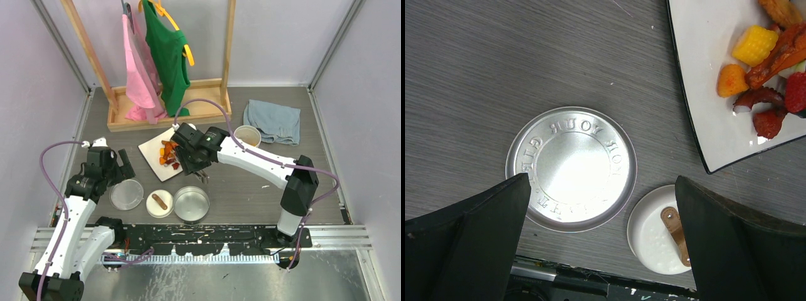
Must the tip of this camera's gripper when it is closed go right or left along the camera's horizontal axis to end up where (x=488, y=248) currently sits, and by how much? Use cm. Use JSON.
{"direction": "left", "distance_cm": 4.4}

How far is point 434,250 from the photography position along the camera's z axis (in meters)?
0.066

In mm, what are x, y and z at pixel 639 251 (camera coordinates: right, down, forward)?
(39, 114, 278)

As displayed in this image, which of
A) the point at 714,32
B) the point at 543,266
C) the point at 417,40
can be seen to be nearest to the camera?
the point at 417,40

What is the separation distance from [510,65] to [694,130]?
0.666 feet

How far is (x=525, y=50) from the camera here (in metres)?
0.243

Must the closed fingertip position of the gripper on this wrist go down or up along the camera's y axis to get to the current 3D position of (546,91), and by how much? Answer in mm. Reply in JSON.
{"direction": "up", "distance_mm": 78}

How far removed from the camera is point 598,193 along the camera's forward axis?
0.923 feet

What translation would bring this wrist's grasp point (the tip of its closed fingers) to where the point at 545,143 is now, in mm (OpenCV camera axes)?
(-62, -26, 113)

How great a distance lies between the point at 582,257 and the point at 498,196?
0.218m

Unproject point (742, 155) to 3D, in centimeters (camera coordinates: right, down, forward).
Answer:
(15.8, 0.4, 28.1)

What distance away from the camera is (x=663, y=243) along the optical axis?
27.7cm

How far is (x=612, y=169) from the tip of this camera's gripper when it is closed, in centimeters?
13.0

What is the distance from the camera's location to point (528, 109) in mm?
253

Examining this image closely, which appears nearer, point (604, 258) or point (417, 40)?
point (417, 40)

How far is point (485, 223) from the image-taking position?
94 millimetres

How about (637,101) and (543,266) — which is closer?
(637,101)

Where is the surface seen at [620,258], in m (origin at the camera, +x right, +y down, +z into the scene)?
(0.018, 0.131, 0.302)

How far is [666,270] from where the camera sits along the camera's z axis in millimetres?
288

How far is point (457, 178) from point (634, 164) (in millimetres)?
190

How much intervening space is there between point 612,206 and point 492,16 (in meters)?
0.232

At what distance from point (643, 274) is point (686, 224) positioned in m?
0.220

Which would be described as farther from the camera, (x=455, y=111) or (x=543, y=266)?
(x=543, y=266)

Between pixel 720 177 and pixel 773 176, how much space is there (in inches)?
2.99

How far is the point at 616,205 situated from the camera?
287 millimetres

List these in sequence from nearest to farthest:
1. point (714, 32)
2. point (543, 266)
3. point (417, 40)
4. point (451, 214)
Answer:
point (451, 214)
point (417, 40)
point (714, 32)
point (543, 266)

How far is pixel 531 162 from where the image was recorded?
0.264m
